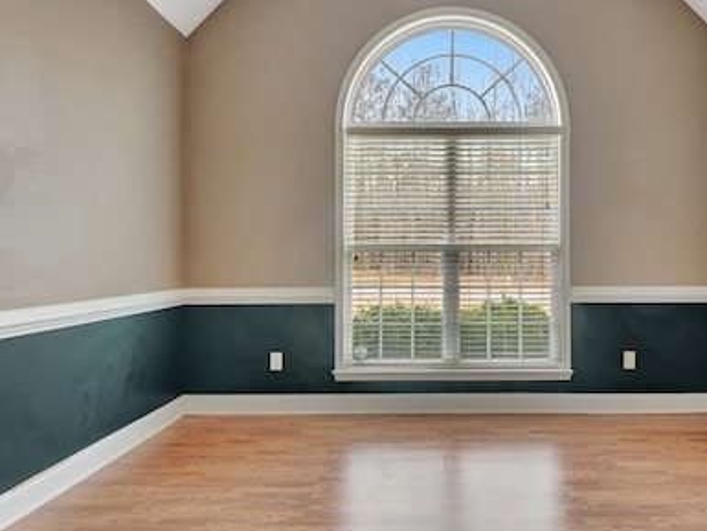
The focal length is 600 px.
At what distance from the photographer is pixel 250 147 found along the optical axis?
4095mm

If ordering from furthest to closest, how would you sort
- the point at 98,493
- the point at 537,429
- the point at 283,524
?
the point at 537,429
the point at 98,493
the point at 283,524

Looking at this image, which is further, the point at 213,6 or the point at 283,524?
the point at 213,6

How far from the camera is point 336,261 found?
402 cm

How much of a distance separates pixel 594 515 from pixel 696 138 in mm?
2640

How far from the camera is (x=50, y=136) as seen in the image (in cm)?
287

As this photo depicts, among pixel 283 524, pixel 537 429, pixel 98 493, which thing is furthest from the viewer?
pixel 537 429

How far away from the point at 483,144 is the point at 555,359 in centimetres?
152

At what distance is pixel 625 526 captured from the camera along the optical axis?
2.19 m

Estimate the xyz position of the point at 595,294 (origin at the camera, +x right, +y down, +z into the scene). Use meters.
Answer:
(1.60, 0.19, 3.79)

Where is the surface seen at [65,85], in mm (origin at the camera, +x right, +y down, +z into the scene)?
(-1285, -815, 2970)

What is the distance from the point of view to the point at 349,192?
4075 millimetres

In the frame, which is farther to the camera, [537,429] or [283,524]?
[537,429]

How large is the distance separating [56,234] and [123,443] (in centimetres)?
122

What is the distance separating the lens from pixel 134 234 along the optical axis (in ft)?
11.7

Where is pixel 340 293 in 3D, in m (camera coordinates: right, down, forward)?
(-0.07, 0.18, 4.03)

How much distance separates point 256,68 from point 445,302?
197 cm

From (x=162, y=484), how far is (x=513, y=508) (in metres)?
1.61

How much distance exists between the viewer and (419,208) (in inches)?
159

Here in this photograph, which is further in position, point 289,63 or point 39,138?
point 289,63

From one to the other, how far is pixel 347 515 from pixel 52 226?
1794 mm

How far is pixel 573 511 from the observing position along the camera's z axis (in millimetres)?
2345

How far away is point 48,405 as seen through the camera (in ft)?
9.33
